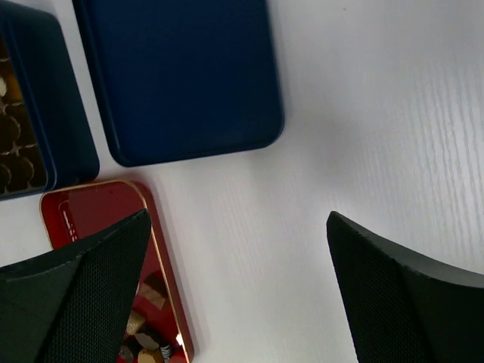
Looking at this photo's reflection in a mirror, which side of the picture is the red tray at (76, 212) on, left or right? Answer: Right
If the image gets a direction arrow showing which way the dark blue lid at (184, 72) must move to reach the gripper, does it point left or right? Answer: Right
To get the red tray at (76, 212) out of the picture by the shortest sideways route, do I slide it left or right? Answer: Left
